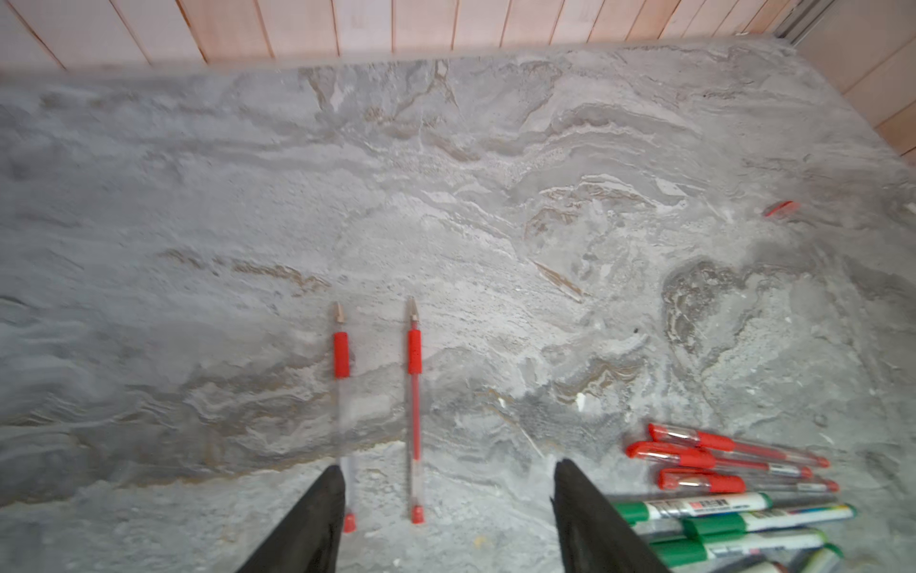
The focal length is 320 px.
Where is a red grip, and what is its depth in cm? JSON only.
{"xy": [341, 347], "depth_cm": 22.0}
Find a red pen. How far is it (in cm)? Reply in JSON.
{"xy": [663, 452], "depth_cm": 22.7}
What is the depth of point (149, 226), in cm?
24.0
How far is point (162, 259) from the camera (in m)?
0.232
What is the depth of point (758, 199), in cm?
35.7
